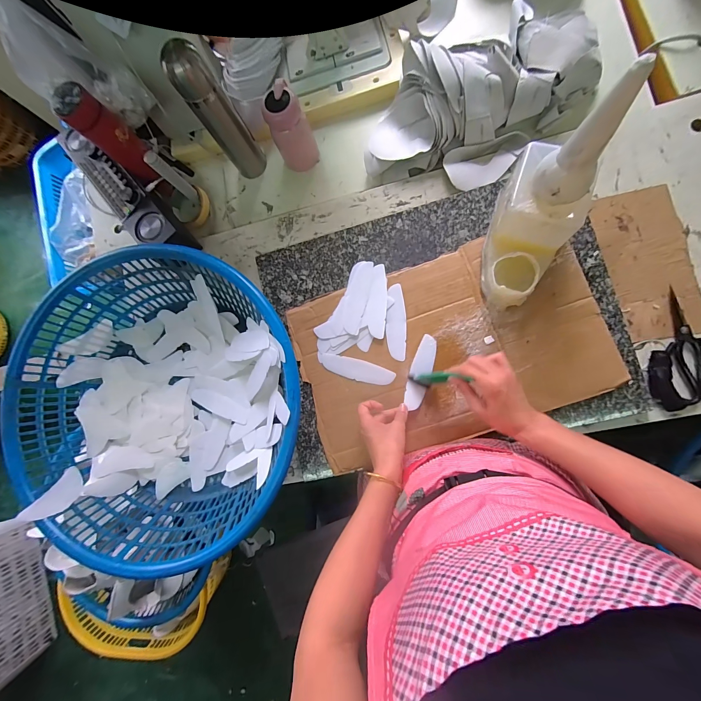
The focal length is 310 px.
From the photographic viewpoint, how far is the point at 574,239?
0.539m

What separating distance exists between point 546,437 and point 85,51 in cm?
90.2

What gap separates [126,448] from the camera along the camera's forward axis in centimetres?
61.8

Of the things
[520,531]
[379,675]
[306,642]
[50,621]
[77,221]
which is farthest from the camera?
[50,621]

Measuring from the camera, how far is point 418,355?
1.815 feet

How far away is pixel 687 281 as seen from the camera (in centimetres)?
52.3

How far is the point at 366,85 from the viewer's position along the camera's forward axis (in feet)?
2.051

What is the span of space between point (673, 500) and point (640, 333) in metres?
0.335

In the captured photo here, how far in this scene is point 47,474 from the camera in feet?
1.848

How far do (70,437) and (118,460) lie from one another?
10.4 cm

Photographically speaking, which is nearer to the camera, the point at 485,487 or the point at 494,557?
the point at 494,557

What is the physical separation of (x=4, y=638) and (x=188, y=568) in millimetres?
1718

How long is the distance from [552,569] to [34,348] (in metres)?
0.799

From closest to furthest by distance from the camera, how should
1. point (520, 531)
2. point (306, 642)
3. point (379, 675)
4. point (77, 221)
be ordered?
point (379, 675), point (520, 531), point (306, 642), point (77, 221)

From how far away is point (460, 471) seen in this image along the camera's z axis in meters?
0.402

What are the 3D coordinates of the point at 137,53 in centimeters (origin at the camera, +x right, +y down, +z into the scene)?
(-36.3, -50.6, 52.8)

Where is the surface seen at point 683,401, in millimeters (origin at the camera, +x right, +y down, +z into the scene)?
(544, 83, 506)

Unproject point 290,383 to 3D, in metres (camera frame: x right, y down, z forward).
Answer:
(-0.092, 0.050, 0.474)

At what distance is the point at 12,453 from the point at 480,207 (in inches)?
36.90

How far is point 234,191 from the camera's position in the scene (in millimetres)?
687

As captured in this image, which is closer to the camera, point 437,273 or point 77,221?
point 437,273

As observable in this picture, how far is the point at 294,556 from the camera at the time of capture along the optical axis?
0.986m

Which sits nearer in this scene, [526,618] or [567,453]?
[526,618]
